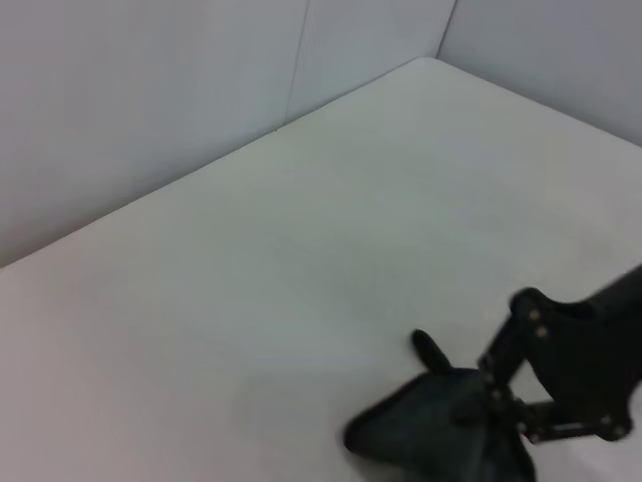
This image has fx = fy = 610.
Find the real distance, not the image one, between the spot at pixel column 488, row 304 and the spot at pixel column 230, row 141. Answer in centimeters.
28.4 cm
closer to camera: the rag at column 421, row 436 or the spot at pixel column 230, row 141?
the rag at column 421, row 436
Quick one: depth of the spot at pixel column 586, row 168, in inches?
28.9 in
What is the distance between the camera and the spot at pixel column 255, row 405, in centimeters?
37.7 cm
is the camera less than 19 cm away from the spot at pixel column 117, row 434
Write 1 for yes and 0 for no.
0
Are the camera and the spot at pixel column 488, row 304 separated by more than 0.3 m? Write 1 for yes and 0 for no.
1
